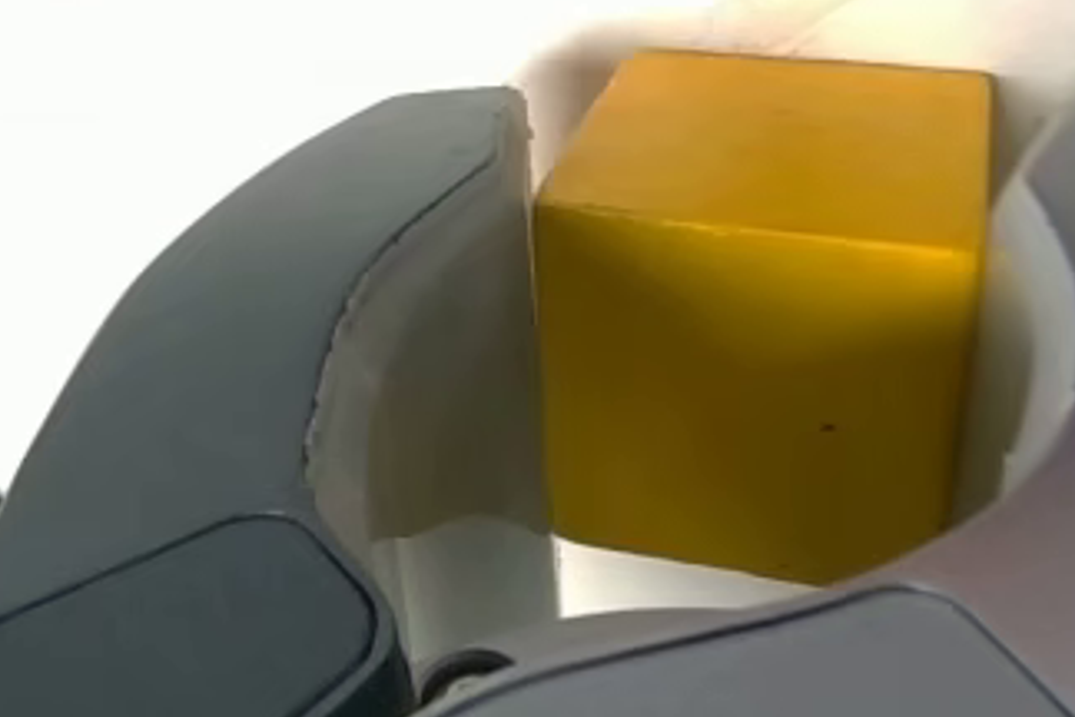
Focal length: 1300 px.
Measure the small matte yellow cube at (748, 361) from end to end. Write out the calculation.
Actual size ≈ 5.4 cm
Edges: (732, 566), (773, 60)
Size in pixels = sqrt((773 - 732)^2 + (566 - 60)^2) = 508 px
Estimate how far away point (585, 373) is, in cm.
12.5
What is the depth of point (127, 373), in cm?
9.0
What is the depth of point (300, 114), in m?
0.172
